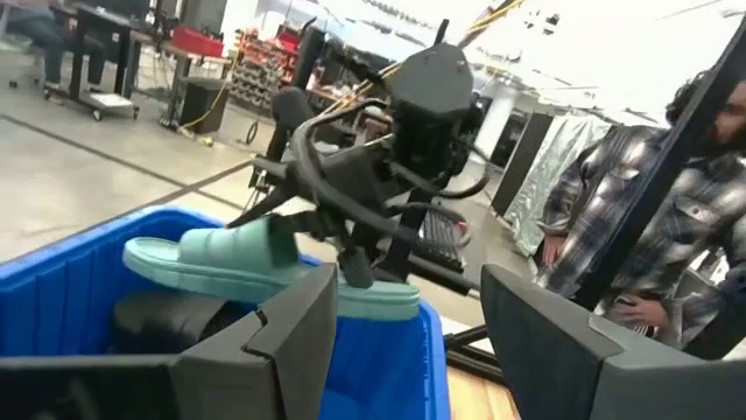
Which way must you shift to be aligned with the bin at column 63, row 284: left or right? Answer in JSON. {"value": "left"}
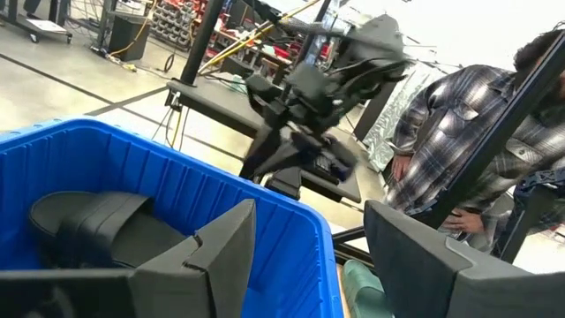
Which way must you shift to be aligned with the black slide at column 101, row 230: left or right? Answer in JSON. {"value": "left"}
